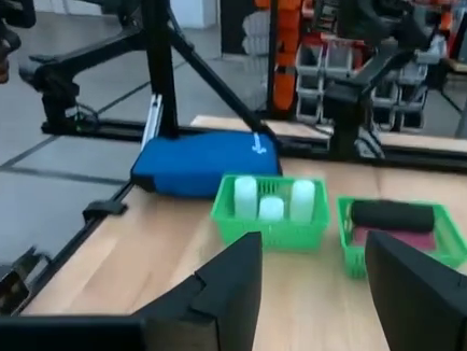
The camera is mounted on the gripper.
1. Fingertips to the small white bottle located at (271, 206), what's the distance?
34.7 centimetres
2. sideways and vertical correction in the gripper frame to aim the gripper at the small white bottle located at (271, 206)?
left 2.2 centimetres, down 13.0 centimetres
